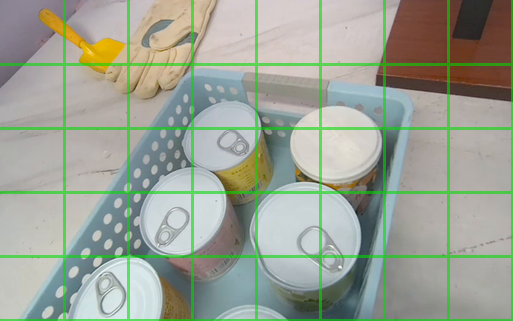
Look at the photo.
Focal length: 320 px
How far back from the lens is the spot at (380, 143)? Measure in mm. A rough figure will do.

245 millimeters.

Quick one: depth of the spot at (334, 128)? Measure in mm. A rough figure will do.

257 millimeters.

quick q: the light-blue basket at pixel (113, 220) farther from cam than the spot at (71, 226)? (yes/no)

No.

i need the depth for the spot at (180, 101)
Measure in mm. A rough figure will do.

319 millimeters.

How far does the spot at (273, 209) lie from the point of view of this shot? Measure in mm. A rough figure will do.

245 millimeters.

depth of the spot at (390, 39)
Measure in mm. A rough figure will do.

393 millimeters.

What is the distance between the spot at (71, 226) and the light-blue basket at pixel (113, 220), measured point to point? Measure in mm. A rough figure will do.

128 millimeters.

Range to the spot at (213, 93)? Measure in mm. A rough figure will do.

332 millimeters.

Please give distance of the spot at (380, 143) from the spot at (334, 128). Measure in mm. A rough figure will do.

35 millimeters.

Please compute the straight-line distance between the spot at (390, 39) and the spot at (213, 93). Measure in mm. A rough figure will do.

219 millimeters.

